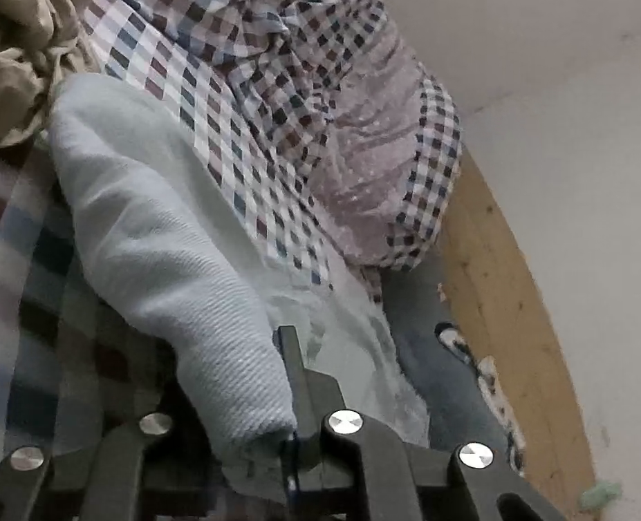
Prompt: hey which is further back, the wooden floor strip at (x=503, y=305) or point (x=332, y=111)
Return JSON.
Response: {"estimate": "wooden floor strip at (x=503, y=305)"}

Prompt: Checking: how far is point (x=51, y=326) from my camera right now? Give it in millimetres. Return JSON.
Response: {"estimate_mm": 182}

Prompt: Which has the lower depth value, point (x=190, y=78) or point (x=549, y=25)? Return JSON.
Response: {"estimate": "point (x=190, y=78)"}

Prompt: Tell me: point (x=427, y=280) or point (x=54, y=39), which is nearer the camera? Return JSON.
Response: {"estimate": "point (x=54, y=39)"}

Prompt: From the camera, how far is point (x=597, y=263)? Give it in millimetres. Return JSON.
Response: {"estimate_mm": 1130}

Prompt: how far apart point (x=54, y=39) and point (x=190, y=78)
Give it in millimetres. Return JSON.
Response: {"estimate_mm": 271}

